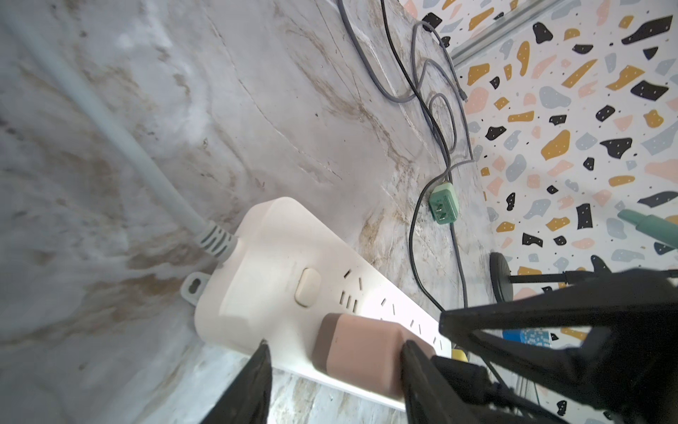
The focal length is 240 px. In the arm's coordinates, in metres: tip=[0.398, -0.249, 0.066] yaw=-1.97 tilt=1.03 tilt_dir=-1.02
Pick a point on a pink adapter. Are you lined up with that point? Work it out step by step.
Pink adapter: pixel (363, 353)
Going straight down, the gripper lands at: (296, 346)
Gap right in the picture: about 0.013 m
Gap up in the picture: about -0.001 m
Picture right, in the arm's axes = (cos(yaw), sin(yaw)) = (cos(-1.97), sin(-1.97)) = (-0.389, -0.921)
Picture up, in the arm's axes = (-sin(yaw), cos(yaw)) = (0.921, -0.389)
Move = gap right * picture right + gap up * picture up = 0.013 * (-0.389, -0.921) + (-0.001) * (0.921, -0.389) = (-0.006, -0.012) m
New position = tip + move = (0.398, -0.249) + (-0.006, -0.012) = (0.392, -0.261) m
Length of the move = sqrt((-0.006)^2 + (-0.012)^2) = 0.013 m
Lined up (within 0.02 m)? 0.013 < 0.02, so yes
